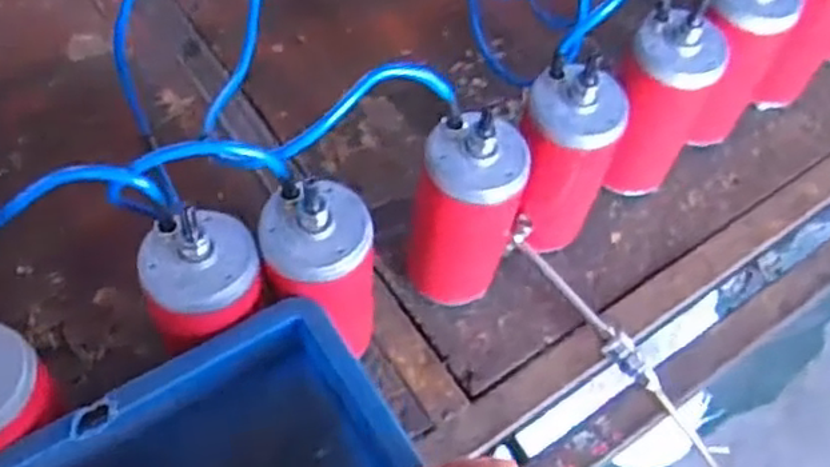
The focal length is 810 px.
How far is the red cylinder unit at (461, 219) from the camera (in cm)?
62.4
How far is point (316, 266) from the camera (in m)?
0.557
